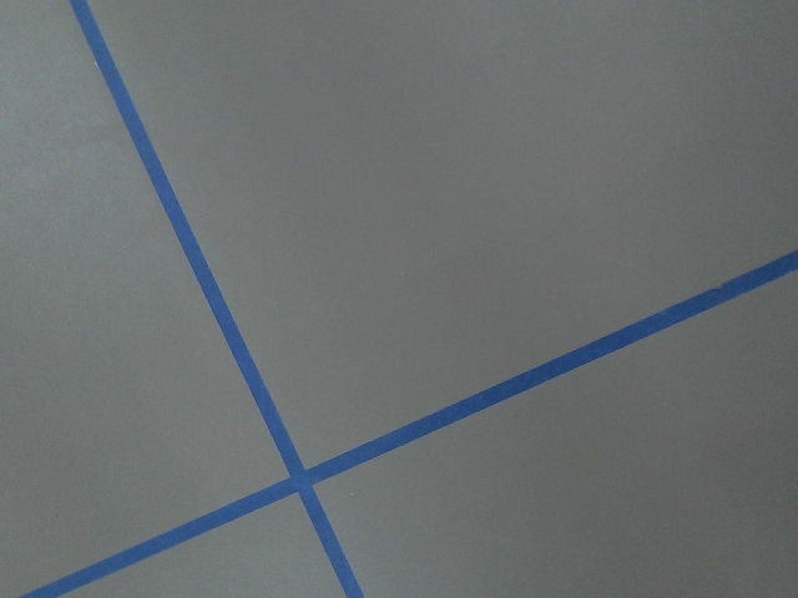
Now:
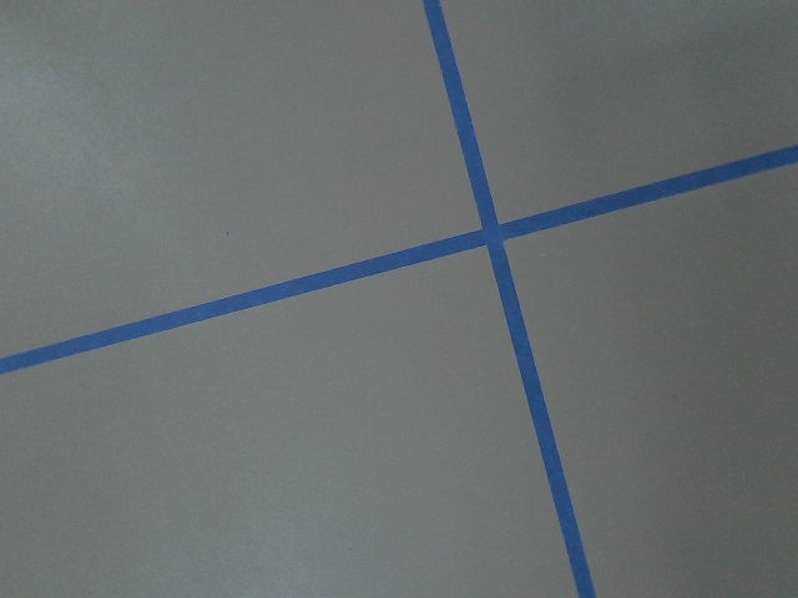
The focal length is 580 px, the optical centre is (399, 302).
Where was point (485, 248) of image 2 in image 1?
[297, 496]
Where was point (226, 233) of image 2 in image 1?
[51, 516]
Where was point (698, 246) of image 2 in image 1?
[503, 462]
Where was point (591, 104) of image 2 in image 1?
[371, 339]
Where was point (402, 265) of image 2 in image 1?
[221, 524]
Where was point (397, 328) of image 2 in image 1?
[229, 585]
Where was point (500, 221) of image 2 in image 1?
[306, 466]
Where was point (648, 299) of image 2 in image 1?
[465, 522]
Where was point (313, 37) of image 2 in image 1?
[95, 317]
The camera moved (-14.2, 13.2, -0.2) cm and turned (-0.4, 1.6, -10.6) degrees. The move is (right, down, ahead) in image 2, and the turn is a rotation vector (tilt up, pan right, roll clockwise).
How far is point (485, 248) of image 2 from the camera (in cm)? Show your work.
In image 1: (297, 496)
Lens distortion: small
Corrected for the turn = (297, 496) rotated by (0.4, -1.6, 10.6) degrees = (247, 469)
Disparity in x = 247 − 485 = -238 px
Pixels from centre = 247 − 399 = -152 px
Depth = (focal length × move right − pixels from centre × move ahead) ÷ disparity = (580 × (-14.2) − (-152) × (-0.2)) ÷ (-238) = (-8236 − 30.4) ÷ (-238) = -8266.4 ÷ (-238) = 34.7 cm
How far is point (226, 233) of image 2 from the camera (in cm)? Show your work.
In image 1: (51, 516)
Lens distortion: small
Corrected for the turn = (51, 516) rotated by (0.4, -1.6, 10.6) degrees = (-4, 445)
Disparity in x = -4 − 226 = -230 px
Pixels from centre = -4 − 399 = -403 px
Depth = (focal length × move right − pixels from centre × move ahead) ÷ disparity = (580 × (-14.2) − (-403) × (-0.2)) ÷ (-230) = (-8236 − 80.6) ÷ (-230) = -8316.6 ÷ (-230) = 36.2 cm
